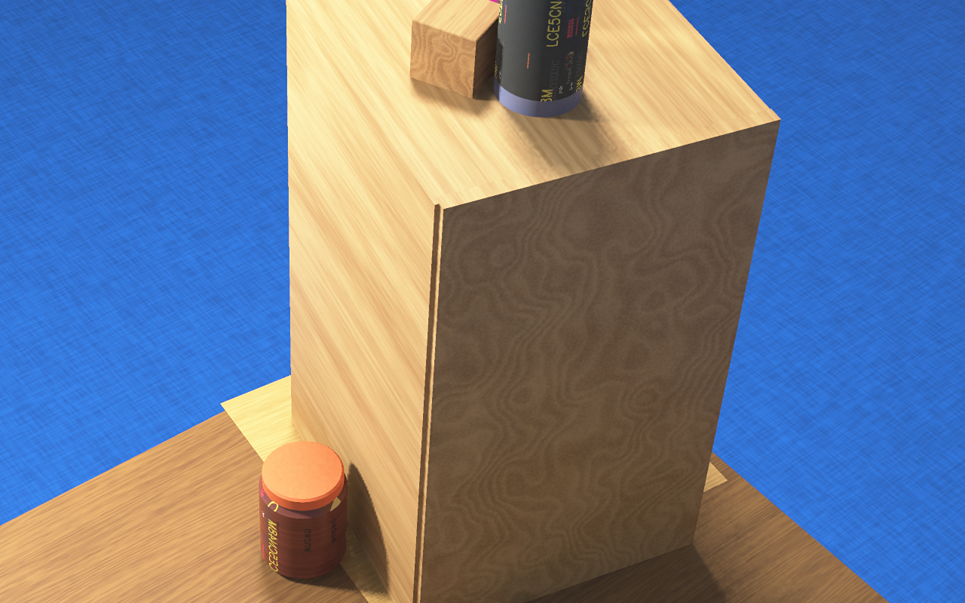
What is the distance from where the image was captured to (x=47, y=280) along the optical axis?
3250 mm

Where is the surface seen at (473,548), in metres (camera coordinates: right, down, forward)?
(-0.007, 0.209, 1.623)

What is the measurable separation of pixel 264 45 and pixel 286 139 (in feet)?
0.990

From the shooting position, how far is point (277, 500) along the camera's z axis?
5.423 feet

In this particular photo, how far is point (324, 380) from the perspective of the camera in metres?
1.717

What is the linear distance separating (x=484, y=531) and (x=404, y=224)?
32.8cm

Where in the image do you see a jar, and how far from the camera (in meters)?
(303, 509), 1.651 meters

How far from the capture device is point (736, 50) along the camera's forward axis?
12.679ft

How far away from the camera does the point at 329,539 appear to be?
5.537 ft

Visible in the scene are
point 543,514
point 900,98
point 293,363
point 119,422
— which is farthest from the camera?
point 900,98

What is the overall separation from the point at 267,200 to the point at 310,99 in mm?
1914

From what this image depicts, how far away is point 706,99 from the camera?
1452 millimetres

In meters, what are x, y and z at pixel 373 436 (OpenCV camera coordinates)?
(-0.092, 0.115, 1.624)

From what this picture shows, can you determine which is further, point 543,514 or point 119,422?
point 119,422

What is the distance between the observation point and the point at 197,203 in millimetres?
3420

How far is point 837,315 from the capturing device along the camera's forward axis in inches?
130.05

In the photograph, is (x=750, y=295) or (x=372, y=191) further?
(x=750, y=295)

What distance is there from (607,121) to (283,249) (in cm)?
196.9
